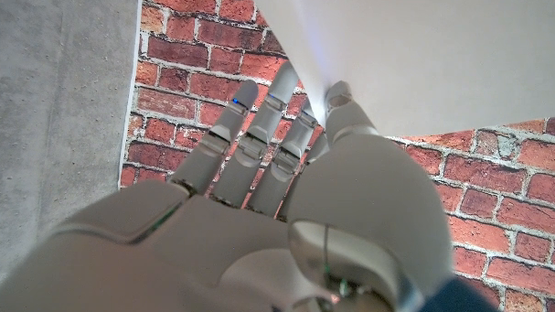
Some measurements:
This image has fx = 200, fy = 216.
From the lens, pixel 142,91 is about 60 cm away.
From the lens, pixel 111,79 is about 54 cm away.
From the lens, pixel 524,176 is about 48 cm away.
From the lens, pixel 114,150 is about 60 cm away.
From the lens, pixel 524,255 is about 49 cm away.
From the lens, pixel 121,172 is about 62 cm away.
